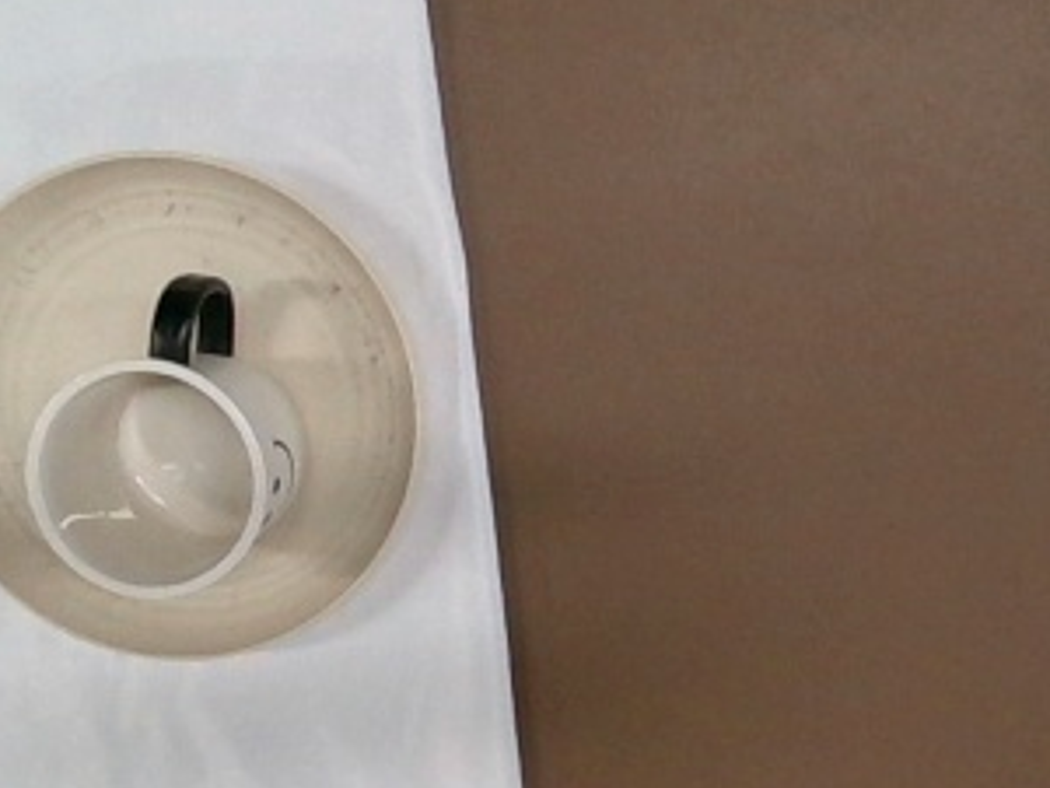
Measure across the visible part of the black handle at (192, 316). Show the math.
Real size ≈ 3.8 cm
Edge pixels: (192, 274), (192, 362)
Apparent size = 362 - 274 = 88 px
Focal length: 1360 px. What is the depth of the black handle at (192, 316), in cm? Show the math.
Distance from the camera = focal length × real size / apparent size = 1360 × 3.8 / 88 = 58.7 cm
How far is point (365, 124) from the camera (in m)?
0.602
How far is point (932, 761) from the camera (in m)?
0.656
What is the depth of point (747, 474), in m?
0.632
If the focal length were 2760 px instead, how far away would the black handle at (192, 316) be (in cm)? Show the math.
Distance from the camera = focal length × real size / apparent size = 2760 × 3.8 / 88 = 119.2 cm
